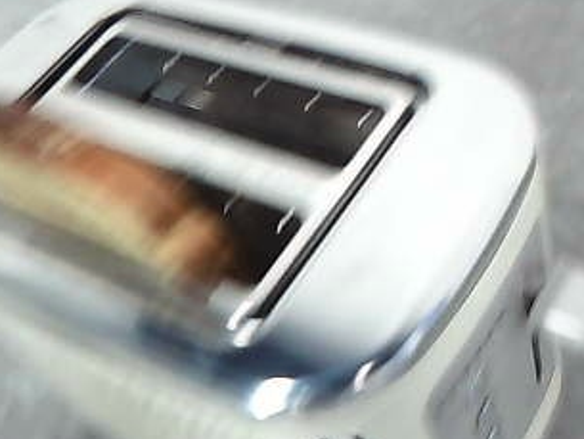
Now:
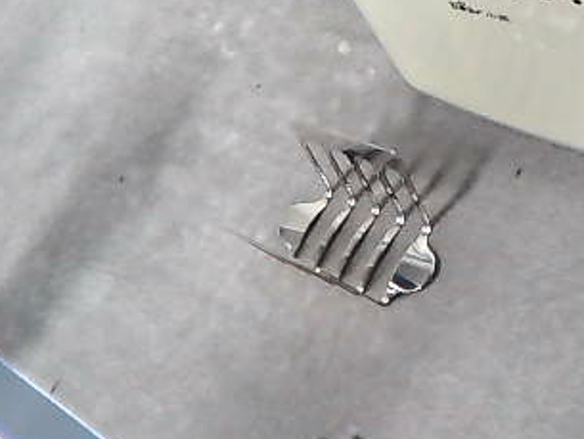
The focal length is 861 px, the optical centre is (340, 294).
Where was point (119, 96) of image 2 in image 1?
out of view
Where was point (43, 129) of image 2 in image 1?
out of view
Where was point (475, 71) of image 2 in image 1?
[131, 430]
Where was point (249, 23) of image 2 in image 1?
out of view
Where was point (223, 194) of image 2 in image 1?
out of view
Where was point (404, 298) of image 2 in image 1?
out of view
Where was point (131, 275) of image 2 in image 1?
out of view
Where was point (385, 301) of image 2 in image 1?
out of view
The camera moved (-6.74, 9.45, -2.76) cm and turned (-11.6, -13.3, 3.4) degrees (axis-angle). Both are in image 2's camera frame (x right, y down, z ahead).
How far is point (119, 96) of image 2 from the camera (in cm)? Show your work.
Match in image 1: out of view, so can't triangulate
Estimated depth ≈ 66.2 cm
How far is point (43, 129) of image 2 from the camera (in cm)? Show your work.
Match in image 1: out of view, so can't triangulate
Estimated depth ≈ 68.8 cm
